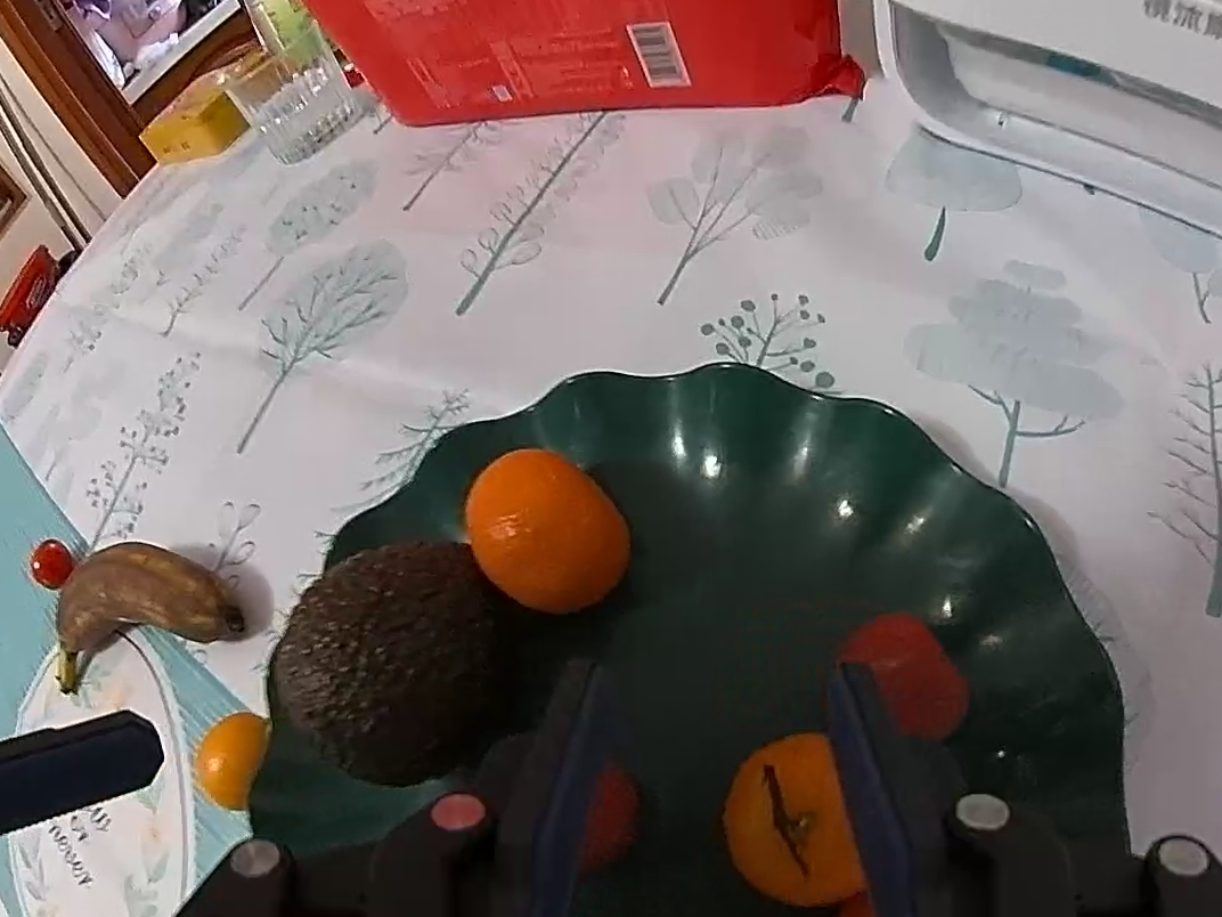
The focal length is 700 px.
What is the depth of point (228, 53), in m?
1.026
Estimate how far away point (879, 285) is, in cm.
24.0
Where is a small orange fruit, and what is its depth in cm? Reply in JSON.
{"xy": [230, 757], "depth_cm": 17.0}
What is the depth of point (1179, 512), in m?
0.182
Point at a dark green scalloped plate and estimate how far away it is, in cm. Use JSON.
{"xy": [806, 444], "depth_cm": 19.1}
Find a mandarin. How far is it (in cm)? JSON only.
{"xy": [550, 529], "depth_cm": 16.7}
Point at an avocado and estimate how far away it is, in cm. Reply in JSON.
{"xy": [384, 660], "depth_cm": 14.5}
